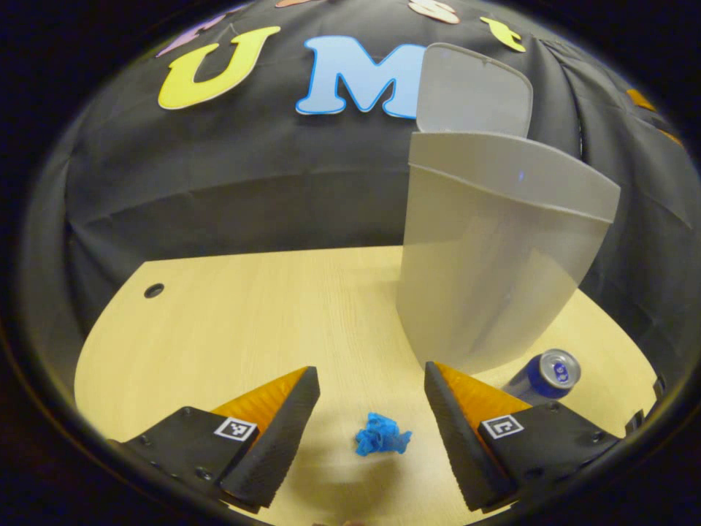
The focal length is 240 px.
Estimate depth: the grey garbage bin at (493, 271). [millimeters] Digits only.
160
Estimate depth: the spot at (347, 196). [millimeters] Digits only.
619
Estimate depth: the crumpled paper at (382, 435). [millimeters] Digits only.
180
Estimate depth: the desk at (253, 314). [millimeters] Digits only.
372
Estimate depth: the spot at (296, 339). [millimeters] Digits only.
328
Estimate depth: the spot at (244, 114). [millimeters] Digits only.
443
